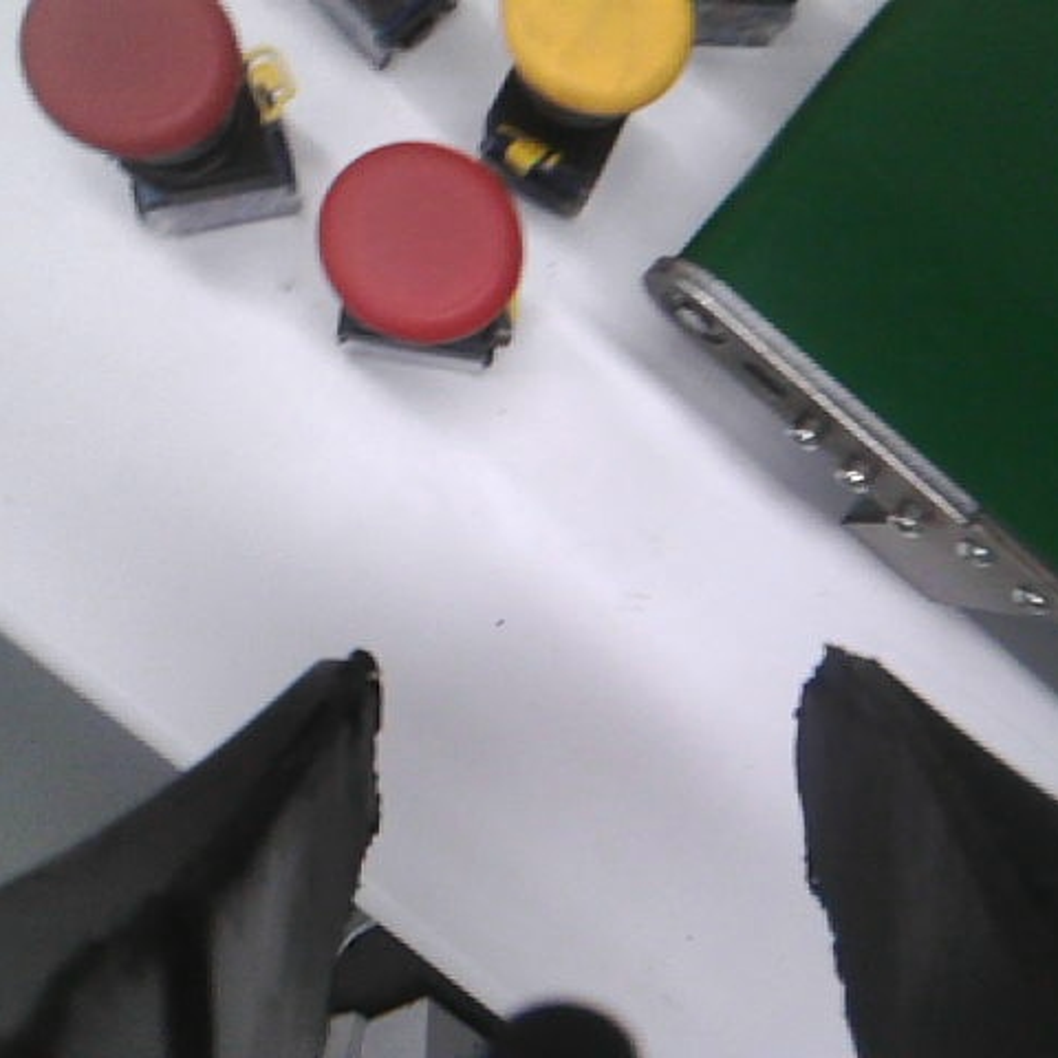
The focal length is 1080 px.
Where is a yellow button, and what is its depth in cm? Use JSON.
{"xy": [602, 56], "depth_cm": 20.9}
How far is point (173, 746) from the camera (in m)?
0.260
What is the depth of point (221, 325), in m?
0.266
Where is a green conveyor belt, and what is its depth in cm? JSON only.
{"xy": [1023, 221], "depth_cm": 22.6}
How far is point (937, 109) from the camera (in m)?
0.225
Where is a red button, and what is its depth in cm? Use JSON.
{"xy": [422, 232], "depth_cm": 20.2}
